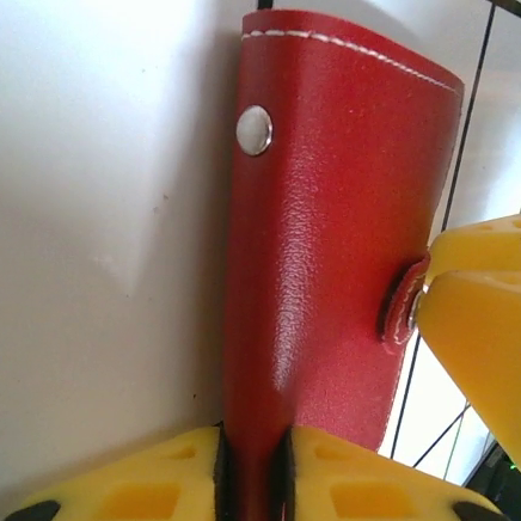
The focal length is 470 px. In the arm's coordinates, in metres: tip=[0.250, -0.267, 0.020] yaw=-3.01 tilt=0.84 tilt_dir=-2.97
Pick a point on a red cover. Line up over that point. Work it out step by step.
Red cover: pixel (331, 212)
Where the gripper would land: (255, 449)
Gap right in the image ≈ 0.012 m
Gap up in the image ≈ 0.048 m
Image right, in the arm's axes = (cos(yaw), sin(yaw)) = (cos(-3.01), sin(-3.01)) = (-0.991, -0.131)
Image up, in the arm's axes = (-sin(yaw), cos(yaw)) = (0.131, -0.991)
Move = gap right · image right + gap up · image up = 0.012 · (-0.991, -0.131) + 0.048 · (0.131, -0.991) = (-0.006, -0.049) m
New position = tip + move = (0.250, -0.267) + (-0.006, -0.049) = (0.244, -0.316) m
Length of the move = √((-0.006)² + (-0.049)²) = 0.049 m
Already lined up (within 0.02 m)? 0.049 ≥ 0.02, so no
